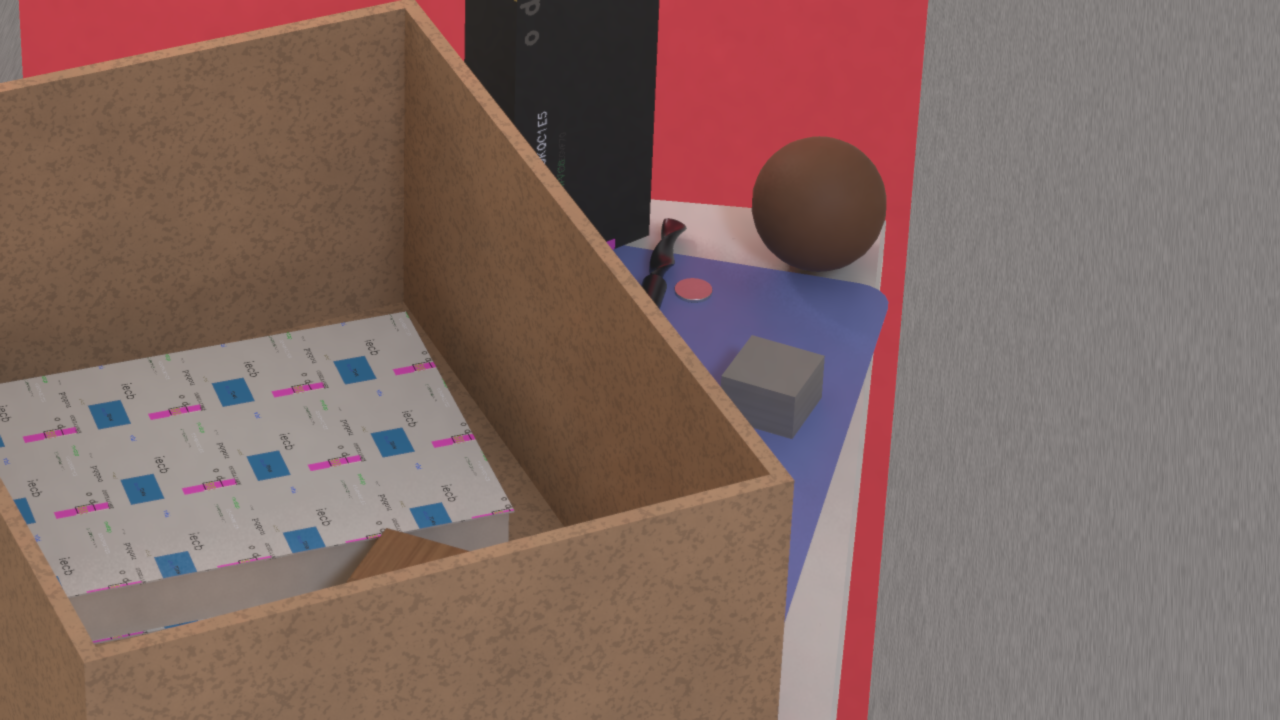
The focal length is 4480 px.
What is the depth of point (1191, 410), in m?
3.269
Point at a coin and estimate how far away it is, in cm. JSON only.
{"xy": [693, 290], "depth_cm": 219.9}
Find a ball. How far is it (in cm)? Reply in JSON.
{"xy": [819, 204], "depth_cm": 217.4}
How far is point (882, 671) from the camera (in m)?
3.016
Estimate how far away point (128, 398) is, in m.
2.059
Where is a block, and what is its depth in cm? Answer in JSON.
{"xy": [774, 385], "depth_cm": 209.8}
